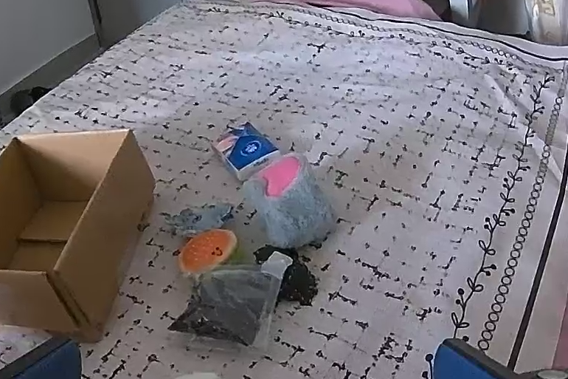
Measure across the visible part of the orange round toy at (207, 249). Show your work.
Actual size ≈ 5.7 cm
Edges: (178, 263), (236, 237)
Size in the image = sqrt((236 - 178)^2 + (263 - 237)^2) = 64 px
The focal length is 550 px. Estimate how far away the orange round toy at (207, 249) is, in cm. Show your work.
Depth = focal length * actual size / size in the image = 550 * 5.7 / 64 = 49.0 cm
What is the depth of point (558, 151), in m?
0.58
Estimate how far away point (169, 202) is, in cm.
59.7
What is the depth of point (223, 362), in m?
0.43
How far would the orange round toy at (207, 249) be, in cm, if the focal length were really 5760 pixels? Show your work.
Depth = focal length * actual size / size in the image = 5760 * 5.7 / 64 = 513.0 cm
